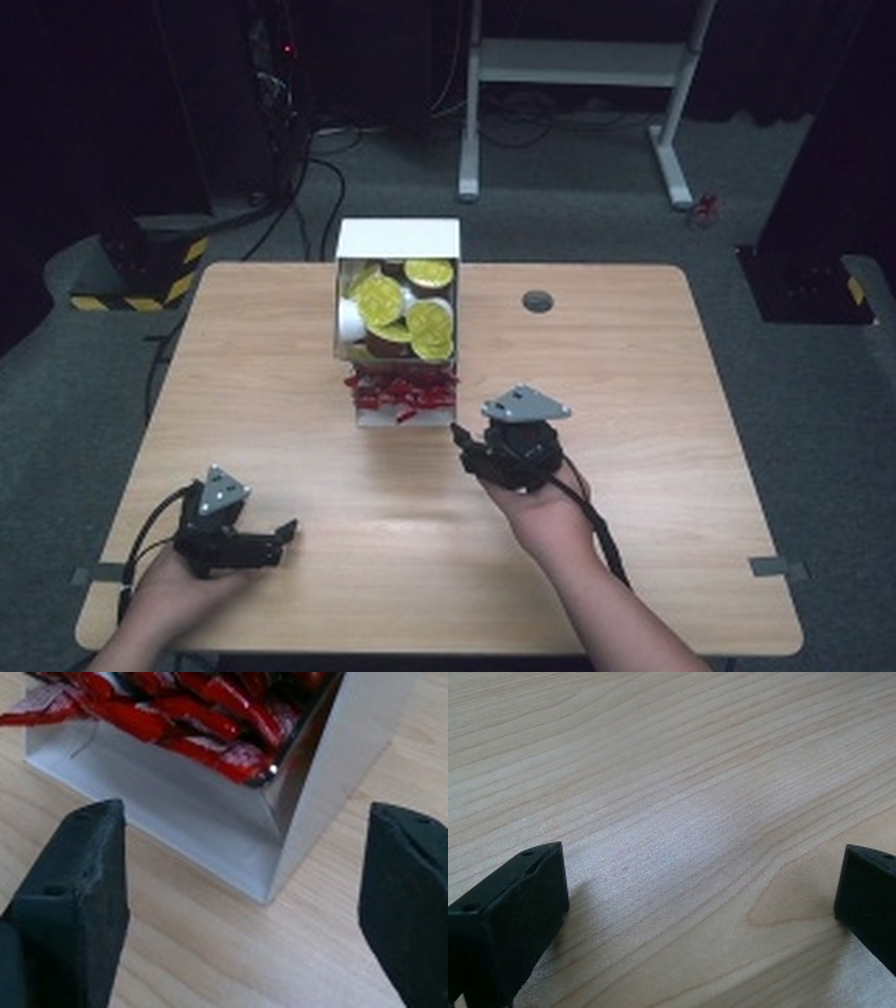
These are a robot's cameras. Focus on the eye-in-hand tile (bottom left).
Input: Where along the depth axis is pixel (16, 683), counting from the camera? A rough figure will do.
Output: 30 centimetres.
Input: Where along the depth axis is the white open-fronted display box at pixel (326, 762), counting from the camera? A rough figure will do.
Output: 19 centimetres.
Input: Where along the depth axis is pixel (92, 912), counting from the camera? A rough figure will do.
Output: 8 centimetres.
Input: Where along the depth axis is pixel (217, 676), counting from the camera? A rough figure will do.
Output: 16 centimetres.
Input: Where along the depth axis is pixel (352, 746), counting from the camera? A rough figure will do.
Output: 21 centimetres.
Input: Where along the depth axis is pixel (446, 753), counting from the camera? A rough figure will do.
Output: 29 centimetres.
